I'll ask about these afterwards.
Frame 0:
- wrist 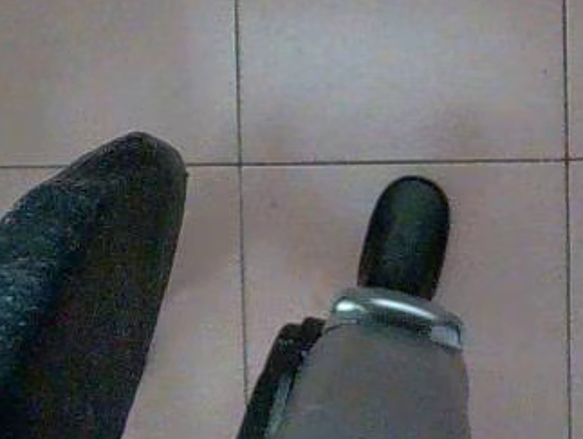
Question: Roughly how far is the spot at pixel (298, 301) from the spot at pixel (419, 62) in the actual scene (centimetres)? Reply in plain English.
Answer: Straight-line distance, the spot at pixel (298, 301) to the spot at pixel (419, 62): 25.5 cm.

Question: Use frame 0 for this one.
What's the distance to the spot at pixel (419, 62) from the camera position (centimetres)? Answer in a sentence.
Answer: The distance from the camera to the spot at pixel (419, 62) is 65.3 cm.

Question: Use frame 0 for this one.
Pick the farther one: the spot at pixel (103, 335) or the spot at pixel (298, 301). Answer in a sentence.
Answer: Seen from the camera, of the spot at pixel (103, 335) and the spot at pixel (298, 301) the further one is the spot at pixel (298, 301).

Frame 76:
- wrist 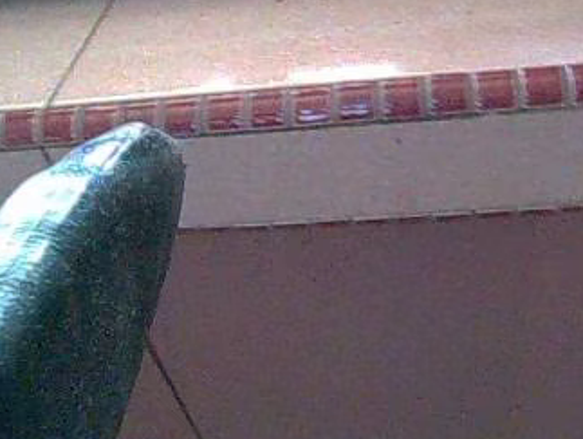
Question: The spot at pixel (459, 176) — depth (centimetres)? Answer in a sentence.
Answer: The spot at pixel (459, 176) has a depth from the camera of 31.3 cm.

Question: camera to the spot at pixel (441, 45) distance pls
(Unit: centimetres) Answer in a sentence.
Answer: In this image, the depth of the spot at pixel (441, 45) is roughly 30.2 cm.

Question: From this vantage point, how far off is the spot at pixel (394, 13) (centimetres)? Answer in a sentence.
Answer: Seen from the camera, the spot at pixel (394, 13) lies at a depth of 32.7 cm.

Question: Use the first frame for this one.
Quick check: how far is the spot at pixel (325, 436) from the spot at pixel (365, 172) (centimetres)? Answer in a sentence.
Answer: The segment joining the spot at pixel (325, 436) and the spot at pixel (365, 172) has a length of 47.5 cm.

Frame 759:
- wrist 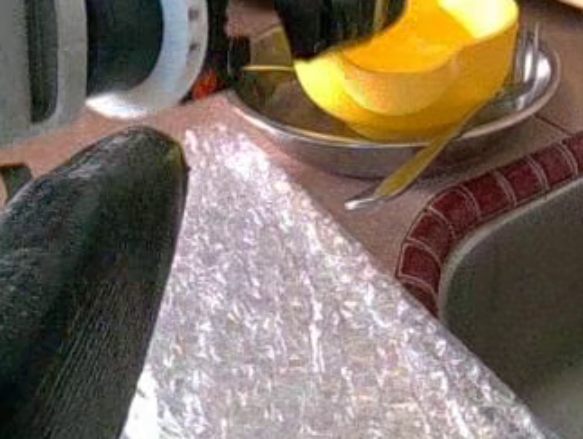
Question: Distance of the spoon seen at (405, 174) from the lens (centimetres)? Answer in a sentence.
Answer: The spoon seen at (405, 174) has a depth from the camera of 29.9 cm.

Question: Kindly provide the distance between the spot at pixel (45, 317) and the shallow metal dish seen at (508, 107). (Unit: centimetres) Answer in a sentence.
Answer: The distance from the spot at pixel (45, 317) to the shallow metal dish seen at (508, 107) is 27.9 cm.

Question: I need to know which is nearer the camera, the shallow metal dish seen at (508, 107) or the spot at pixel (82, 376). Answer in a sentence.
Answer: Measured from the camera, the closer of the shallow metal dish seen at (508, 107) and the spot at pixel (82, 376) is the spot at pixel (82, 376).

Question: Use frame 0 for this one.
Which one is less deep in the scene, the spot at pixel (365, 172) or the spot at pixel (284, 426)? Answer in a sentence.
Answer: In the comparison between the spot at pixel (365, 172) and the spot at pixel (284, 426), the closer to the camera is the spot at pixel (284, 426).

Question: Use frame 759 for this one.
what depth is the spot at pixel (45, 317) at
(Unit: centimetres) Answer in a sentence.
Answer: From where the picture was taken, the spot at pixel (45, 317) is about 6.5 cm away.

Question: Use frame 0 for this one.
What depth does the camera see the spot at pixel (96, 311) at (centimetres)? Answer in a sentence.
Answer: In camera coordinates, the spot at pixel (96, 311) has a depth of 7.5 cm.

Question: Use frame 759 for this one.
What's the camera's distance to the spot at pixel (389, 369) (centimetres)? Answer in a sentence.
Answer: Along the camera's viewing axis, the spot at pixel (389, 369) is 20.6 cm out.

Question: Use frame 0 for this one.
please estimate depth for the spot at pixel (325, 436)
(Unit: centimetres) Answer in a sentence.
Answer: The spot at pixel (325, 436) is at a depth of 22.5 cm.

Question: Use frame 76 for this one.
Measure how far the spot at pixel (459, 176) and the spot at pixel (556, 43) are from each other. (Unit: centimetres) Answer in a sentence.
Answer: The direct distance between the spot at pixel (459, 176) and the spot at pixel (556, 43) works out to 7.0 cm.

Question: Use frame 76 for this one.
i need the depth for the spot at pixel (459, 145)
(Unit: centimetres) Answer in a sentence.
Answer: The camera is separated from the spot at pixel (459, 145) by 30.0 cm.

